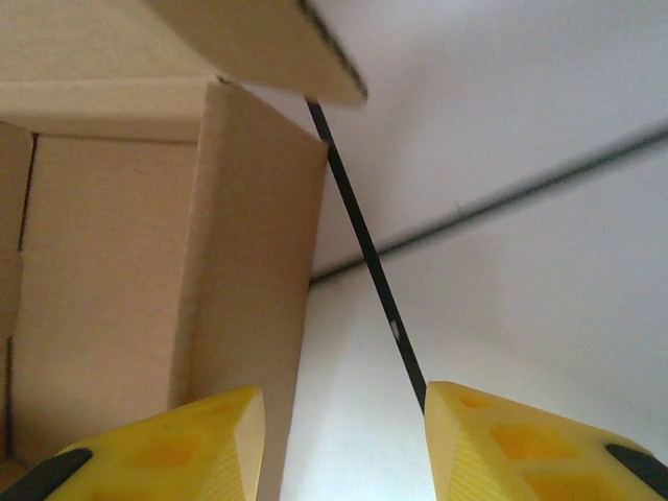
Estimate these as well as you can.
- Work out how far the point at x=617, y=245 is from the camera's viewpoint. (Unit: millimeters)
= 98
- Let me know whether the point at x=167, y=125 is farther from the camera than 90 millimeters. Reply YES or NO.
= YES
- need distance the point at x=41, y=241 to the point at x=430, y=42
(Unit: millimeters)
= 175
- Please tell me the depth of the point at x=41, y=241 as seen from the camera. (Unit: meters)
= 0.177
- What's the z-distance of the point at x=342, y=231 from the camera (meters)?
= 0.127
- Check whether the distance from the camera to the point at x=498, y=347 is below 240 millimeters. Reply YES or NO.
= YES
